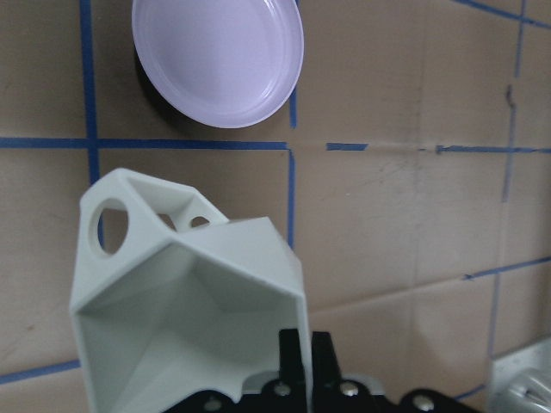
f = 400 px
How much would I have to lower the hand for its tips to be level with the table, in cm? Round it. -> 33
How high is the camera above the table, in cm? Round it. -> 45
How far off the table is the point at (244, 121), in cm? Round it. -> 2
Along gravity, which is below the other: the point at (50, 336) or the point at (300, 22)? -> point at (50, 336)
